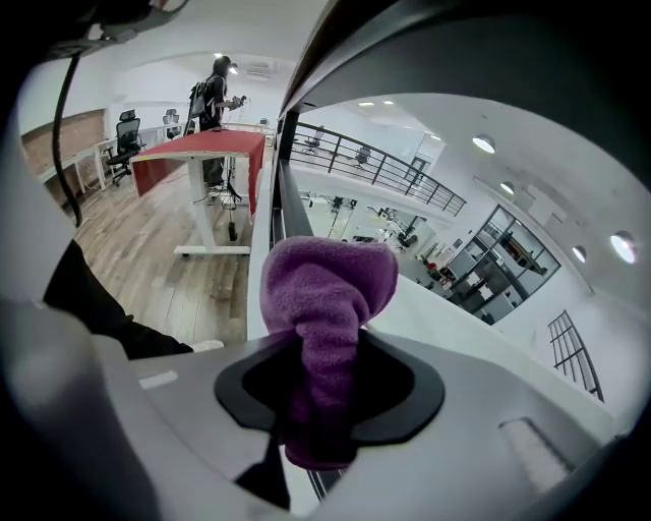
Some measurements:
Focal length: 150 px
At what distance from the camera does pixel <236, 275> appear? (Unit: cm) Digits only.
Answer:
93.9
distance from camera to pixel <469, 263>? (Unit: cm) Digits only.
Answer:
532.8
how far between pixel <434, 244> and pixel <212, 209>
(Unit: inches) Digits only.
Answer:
324.3
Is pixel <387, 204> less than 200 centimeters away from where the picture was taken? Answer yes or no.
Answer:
No.
